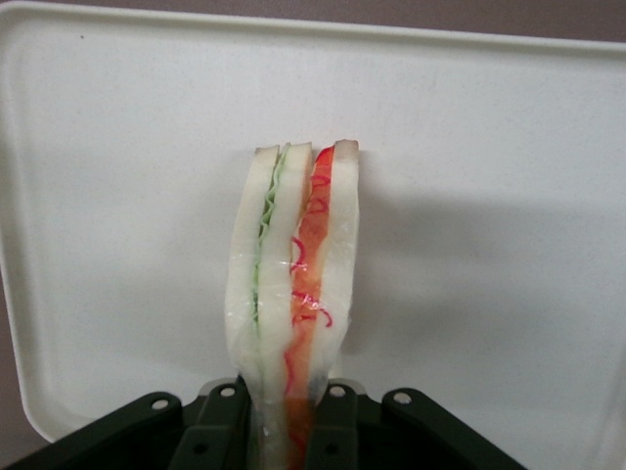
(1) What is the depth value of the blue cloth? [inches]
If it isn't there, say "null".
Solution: null
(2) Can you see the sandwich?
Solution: Yep.
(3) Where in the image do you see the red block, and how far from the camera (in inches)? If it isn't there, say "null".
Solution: null
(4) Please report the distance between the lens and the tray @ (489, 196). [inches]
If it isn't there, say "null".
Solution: 7.8 inches.
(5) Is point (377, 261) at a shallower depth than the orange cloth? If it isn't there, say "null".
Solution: null
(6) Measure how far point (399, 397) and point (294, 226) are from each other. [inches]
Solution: 2.9 inches.
